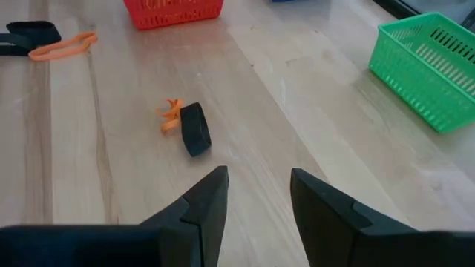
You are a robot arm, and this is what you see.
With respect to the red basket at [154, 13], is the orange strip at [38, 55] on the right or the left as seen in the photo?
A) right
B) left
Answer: B
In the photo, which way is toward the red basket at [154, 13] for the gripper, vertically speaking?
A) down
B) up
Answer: B
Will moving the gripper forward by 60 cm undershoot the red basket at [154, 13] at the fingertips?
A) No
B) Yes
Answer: A
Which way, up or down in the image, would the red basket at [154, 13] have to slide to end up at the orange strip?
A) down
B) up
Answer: A
